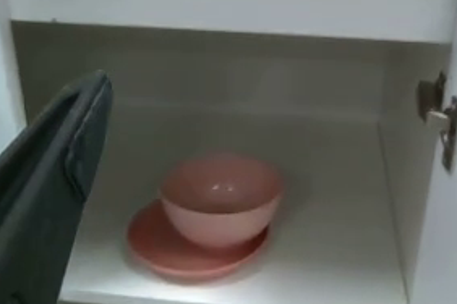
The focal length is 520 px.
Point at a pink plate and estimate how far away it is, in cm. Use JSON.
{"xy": [183, 262], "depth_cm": 55.1}
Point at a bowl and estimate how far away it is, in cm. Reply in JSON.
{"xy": [224, 188], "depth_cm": 64.8}
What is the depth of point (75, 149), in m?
0.097
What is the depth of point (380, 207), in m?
0.652
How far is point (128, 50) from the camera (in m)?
0.895
